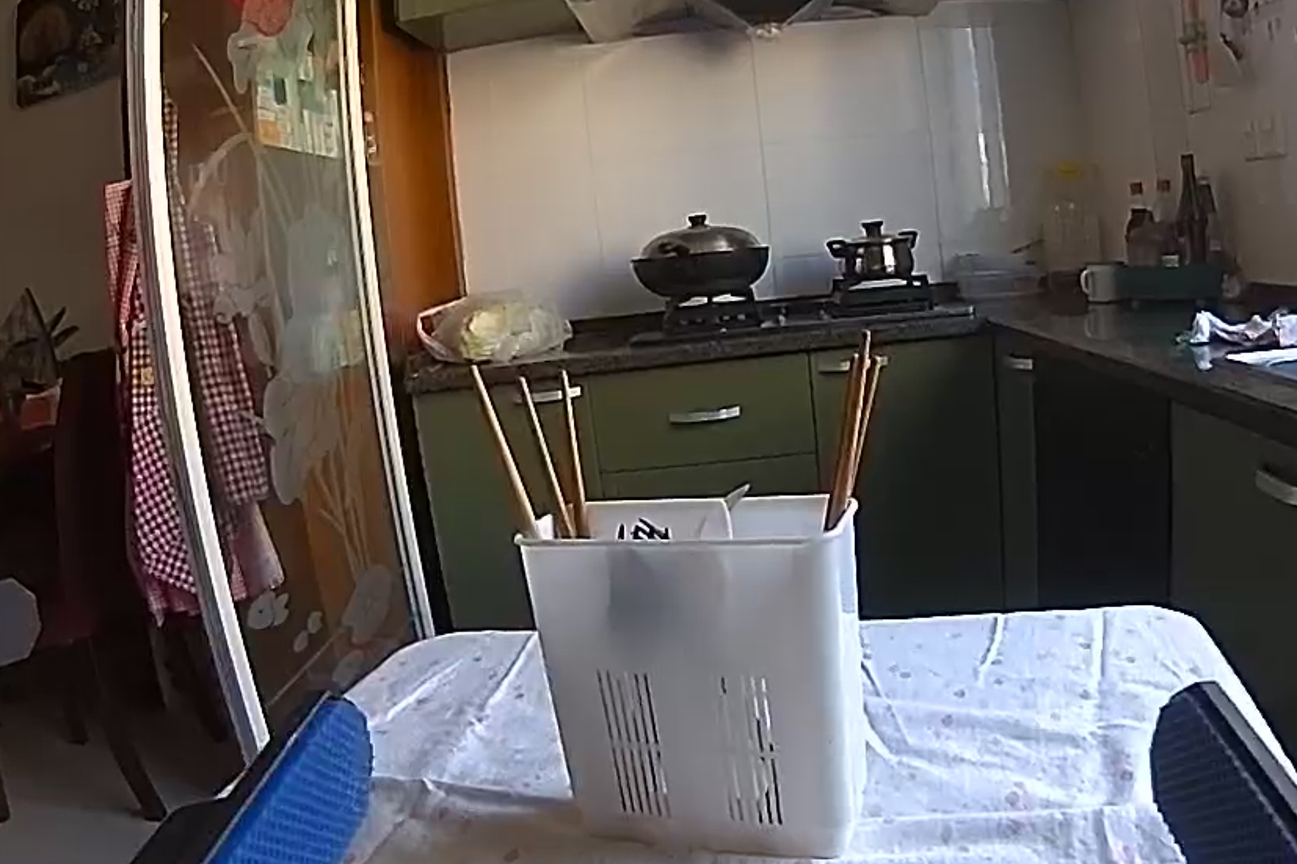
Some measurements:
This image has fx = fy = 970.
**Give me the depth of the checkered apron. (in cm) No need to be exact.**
132 centimetres

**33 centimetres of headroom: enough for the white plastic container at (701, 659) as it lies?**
yes

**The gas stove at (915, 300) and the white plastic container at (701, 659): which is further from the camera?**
the gas stove

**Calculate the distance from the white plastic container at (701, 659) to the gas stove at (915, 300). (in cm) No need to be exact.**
195 centimetres

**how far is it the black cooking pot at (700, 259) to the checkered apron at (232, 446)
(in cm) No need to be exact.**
116 centimetres

